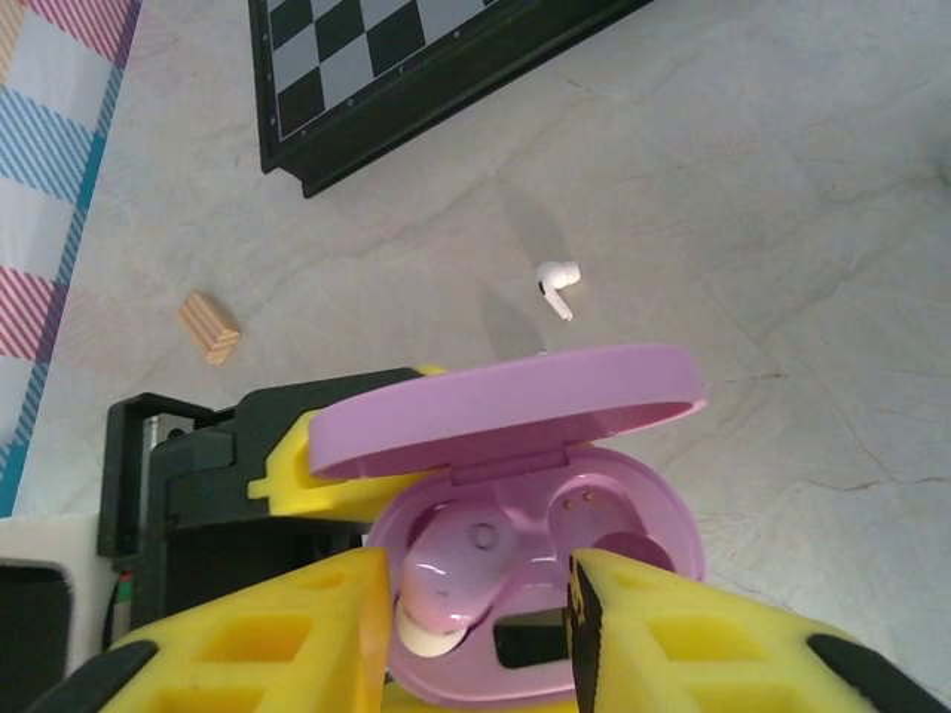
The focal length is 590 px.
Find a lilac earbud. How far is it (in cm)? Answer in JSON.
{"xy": [453, 571], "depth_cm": 9.5}
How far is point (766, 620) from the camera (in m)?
0.067
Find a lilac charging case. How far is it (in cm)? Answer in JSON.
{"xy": [520, 492], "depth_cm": 10.1}
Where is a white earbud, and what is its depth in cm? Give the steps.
Pixel: (557, 287)
Endpoints: (558, 262), (558, 315)
Apparent span = 315 - 262 = 53 px
Actual span ~ 2.8 cm
Distance from the camera = focal length * actual span / apparent span = 590 * 2.8 / 53 = 31.2 cm
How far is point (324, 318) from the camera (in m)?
0.395
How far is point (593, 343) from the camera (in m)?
0.299
